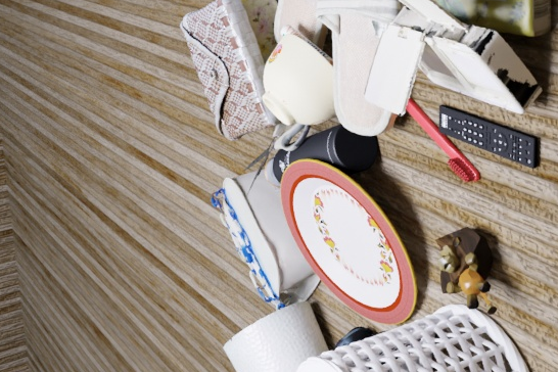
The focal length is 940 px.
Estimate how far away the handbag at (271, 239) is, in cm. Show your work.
Opposite edges: (235, 177), (299, 301)
Actual span parallel to the image plane ≈ 19.8 cm
Span in the image = √((299 − 235)² + (301 − 177)²) = 140 px
Distance = focal length × actual span / span in the image = 940 × 19.8 / 140 = 132.9 cm
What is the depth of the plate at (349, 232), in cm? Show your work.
Opposite edges: (295, 161), (402, 322)
Actual span parallel to the image plane ≈ 23.4 cm
Span in the image = √((402 − 295)² + (322 − 161)²) = 193 px
Distance = focal length × actual span / span in the image = 940 × 23.4 / 193 = 114.0 cm
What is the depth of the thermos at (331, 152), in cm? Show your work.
Opposite edges: (267, 166), (379, 149)
Actual span parallel to the image plane ≈ 14.5 cm
Span in the image = √((379 − 267)² + (166 − 149)²) = 113 px
Distance = focal length × actual span / span in the image = 940 × 14.5 / 113 = 120.6 cm
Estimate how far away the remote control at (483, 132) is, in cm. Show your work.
Opposite edges: (438, 119), (539, 154)
Actual span parallel to the image plane ≈ 10.7 cm
Span in the image = √((539 − 438)² + (154 − 119)²) = 107 px
Distance = focal length × actual span / span in the image = 940 × 10.7 / 107 = 94.0 cm
